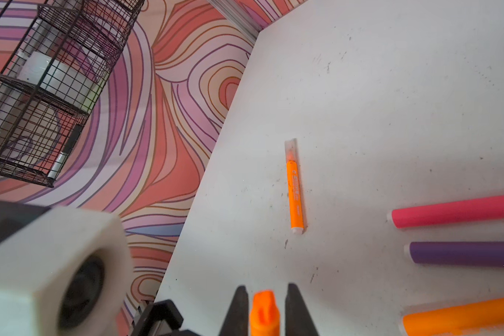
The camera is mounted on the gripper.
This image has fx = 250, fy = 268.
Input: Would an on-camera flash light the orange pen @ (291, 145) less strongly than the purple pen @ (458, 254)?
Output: yes
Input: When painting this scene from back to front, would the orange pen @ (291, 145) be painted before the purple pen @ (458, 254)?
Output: yes
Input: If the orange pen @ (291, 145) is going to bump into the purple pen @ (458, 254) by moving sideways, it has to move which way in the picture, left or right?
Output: right
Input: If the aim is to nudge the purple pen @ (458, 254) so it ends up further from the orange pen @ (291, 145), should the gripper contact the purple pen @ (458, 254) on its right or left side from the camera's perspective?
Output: left
